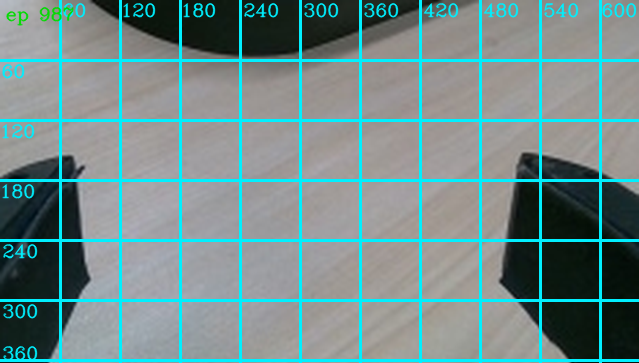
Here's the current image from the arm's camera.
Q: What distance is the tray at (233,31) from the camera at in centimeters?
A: around 21 centimeters
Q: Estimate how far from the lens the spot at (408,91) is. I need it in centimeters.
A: around 25 centimeters
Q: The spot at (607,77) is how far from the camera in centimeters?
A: around 31 centimeters
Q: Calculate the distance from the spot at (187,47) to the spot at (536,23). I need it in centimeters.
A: around 19 centimeters
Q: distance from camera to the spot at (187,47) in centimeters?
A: around 21 centimeters
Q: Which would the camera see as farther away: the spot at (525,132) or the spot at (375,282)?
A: the spot at (525,132)
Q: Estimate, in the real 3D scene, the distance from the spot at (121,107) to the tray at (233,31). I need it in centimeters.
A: around 5 centimeters
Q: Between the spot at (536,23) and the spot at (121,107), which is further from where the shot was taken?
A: the spot at (536,23)
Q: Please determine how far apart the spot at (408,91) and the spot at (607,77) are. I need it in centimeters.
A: around 12 centimeters
